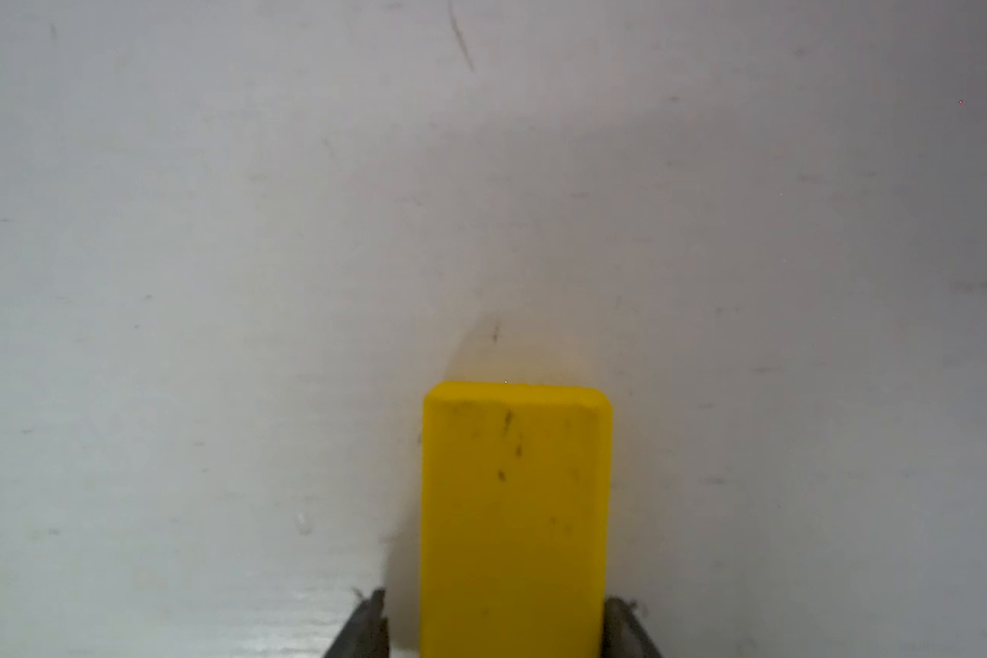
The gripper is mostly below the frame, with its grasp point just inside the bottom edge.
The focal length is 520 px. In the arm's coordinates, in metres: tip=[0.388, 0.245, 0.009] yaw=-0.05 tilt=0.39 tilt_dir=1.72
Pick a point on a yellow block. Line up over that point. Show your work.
Yellow block: pixel (513, 579)
Where the gripper would land: (502, 635)
Error right in the picture ≈ 0.002 m
Error up in the picture ≈ 0.017 m
Picture right, in the arm's axes = (cos(yaw), sin(yaw)) = (cos(-0.05), sin(-0.05)) = (0.999, -0.050)
Picture up, in the arm's axes = (-sin(yaw), cos(yaw)) = (0.050, 0.999)
Move = error right · picture right + error up · picture up = 0.002 · (0.999, -0.050) + 0.017 · (0.050, 0.999) = (0.003, 0.017) m
Goal = tip + move = (0.388, 0.245) + (0.003, 0.017) = (0.391, 0.262) m
Distance to move = √(0.003² + 0.017²) = 0.017 m
Already lined up (within 0.02 m)? 0.017 < 0.02, so yes
